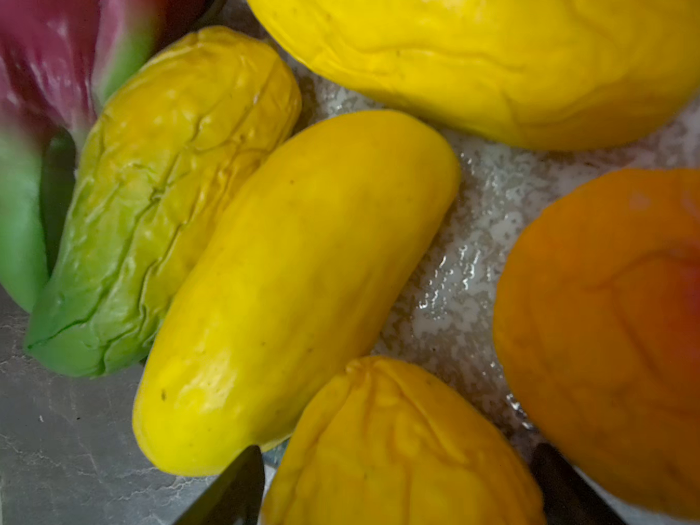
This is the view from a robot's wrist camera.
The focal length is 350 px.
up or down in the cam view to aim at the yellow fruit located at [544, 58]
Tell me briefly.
Nudge it up.

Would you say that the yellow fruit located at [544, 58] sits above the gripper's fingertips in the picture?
Yes.

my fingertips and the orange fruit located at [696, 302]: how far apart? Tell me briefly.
The orange fruit located at [696, 302] is 3.1 inches away.

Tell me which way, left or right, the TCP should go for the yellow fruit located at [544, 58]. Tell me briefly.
I'd say right.

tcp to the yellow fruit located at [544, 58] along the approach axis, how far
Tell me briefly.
The yellow fruit located at [544, 58]: 0.9 inches.

